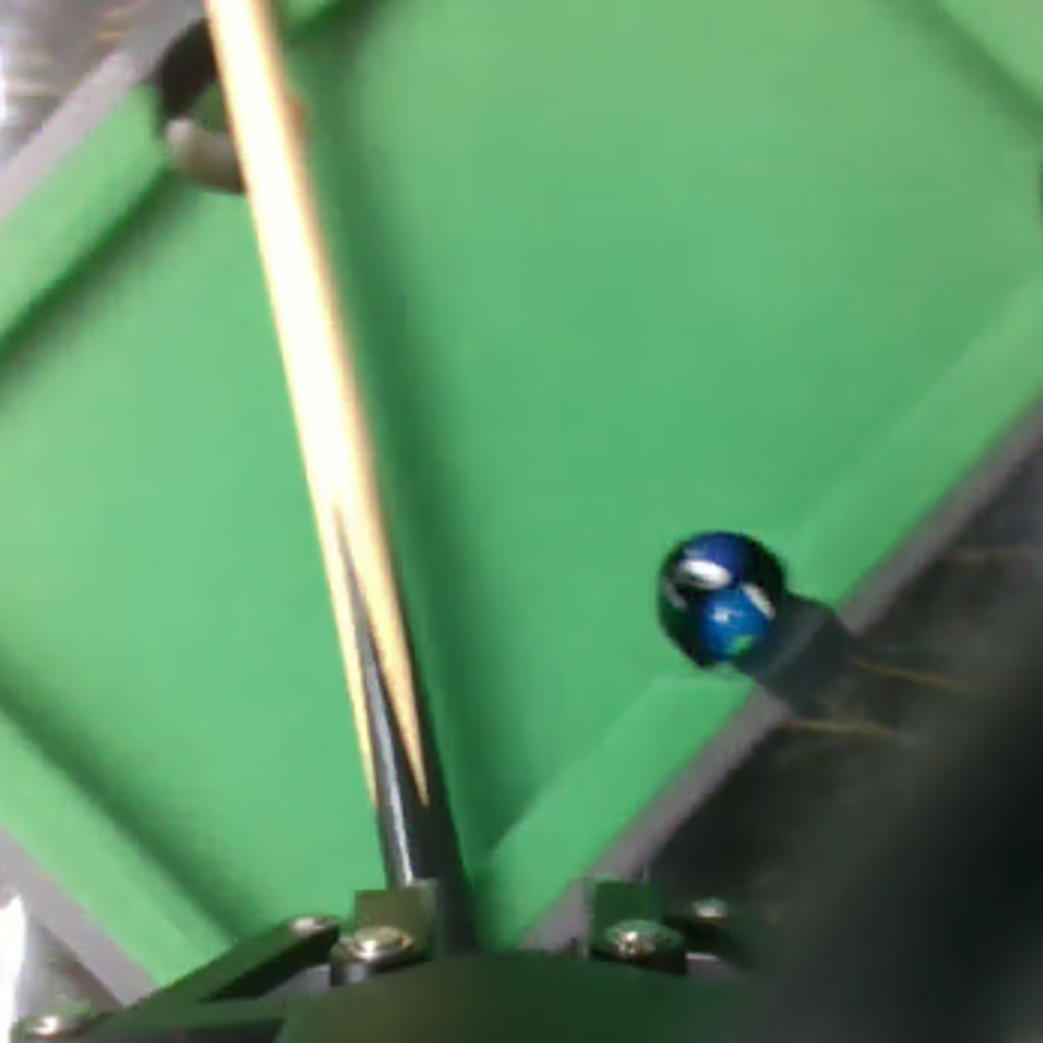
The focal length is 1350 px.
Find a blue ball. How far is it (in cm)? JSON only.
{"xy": [740, 614], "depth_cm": 32.0}
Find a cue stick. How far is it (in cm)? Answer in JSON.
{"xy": [266, 118], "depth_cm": 30.3}
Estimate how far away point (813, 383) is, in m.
0.329
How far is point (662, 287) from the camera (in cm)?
33.2
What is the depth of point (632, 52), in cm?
33.6
